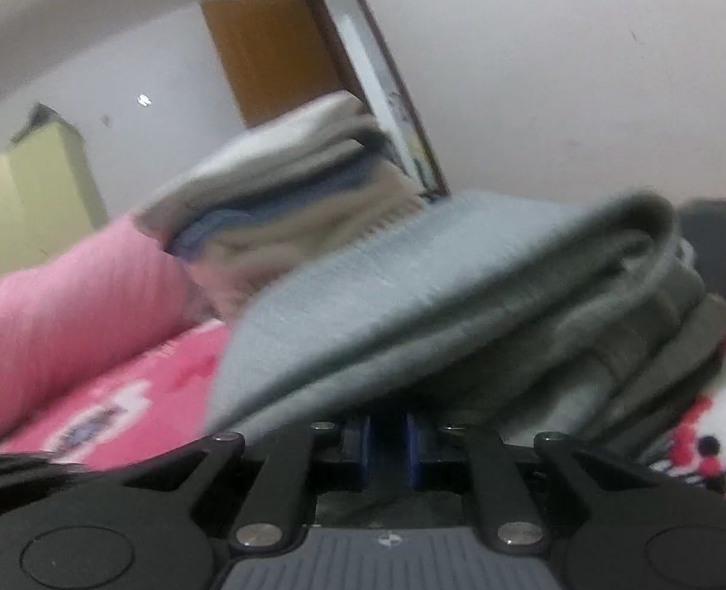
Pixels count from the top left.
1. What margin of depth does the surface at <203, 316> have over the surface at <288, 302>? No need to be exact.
Approximately 601 mm
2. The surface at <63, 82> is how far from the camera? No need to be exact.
Approximately 2156 mm
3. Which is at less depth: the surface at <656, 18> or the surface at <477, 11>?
The surface at <656, 18>
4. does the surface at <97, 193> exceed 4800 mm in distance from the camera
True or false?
False
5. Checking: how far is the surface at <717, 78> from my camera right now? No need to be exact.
Approximately 647 mm
